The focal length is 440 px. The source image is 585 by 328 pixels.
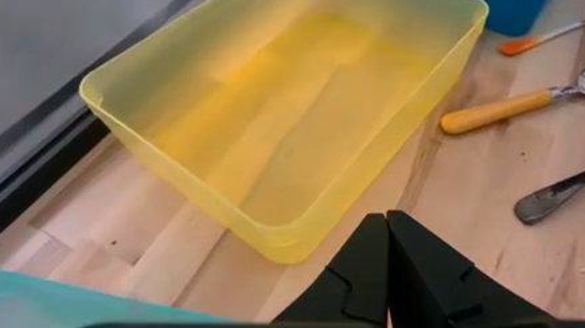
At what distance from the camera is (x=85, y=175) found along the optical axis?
34.1 centimetres

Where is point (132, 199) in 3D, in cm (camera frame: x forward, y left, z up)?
(32.4, 11.2, -2.5)

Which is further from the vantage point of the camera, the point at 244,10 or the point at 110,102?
the point at 244,10

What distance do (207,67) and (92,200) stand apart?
0.464ft

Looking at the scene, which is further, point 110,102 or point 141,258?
point 110,102

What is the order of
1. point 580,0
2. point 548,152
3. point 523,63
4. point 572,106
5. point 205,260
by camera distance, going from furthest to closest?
point 580,0, point 523,63, point 572,106, point 548,152, point 205,260

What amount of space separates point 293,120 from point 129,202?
0.135 meters

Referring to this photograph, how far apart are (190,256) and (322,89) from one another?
17.3cm

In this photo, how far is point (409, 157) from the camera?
0.322 meters

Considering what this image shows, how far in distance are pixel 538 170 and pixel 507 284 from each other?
0.320 ft

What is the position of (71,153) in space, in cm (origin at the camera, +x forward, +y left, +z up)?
(34.4, 16.2, 0.8)

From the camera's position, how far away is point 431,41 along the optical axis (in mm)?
374

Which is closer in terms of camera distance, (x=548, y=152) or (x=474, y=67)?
(x=548, y=152)

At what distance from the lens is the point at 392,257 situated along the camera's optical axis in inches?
3.29

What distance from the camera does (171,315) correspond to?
263 millimetres

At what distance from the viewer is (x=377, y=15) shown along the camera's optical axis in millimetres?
402

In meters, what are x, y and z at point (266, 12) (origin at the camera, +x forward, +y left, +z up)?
(0.403, 0.023, 0.140)

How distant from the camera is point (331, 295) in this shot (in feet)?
0.214

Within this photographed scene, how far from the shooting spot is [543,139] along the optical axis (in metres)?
0.320

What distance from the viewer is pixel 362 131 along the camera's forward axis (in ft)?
1.123

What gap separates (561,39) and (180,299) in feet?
1.309

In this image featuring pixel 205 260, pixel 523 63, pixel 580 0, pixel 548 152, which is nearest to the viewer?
pixel 205 260
